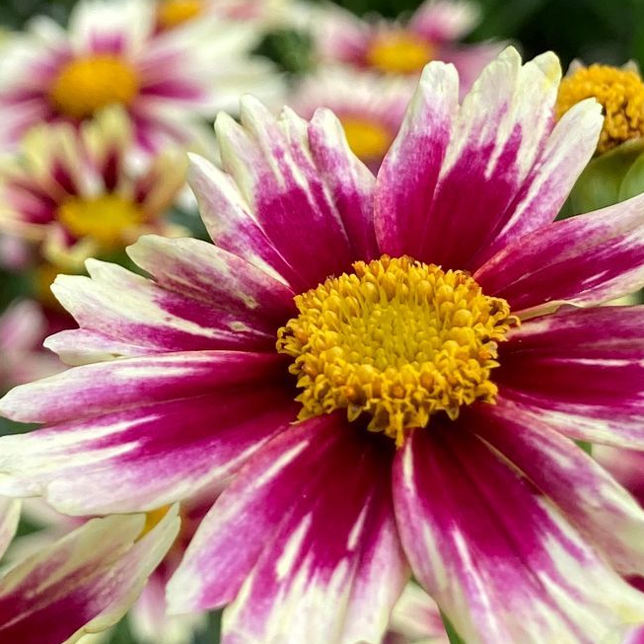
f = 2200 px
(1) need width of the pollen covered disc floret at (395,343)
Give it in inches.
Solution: 0.5 inches
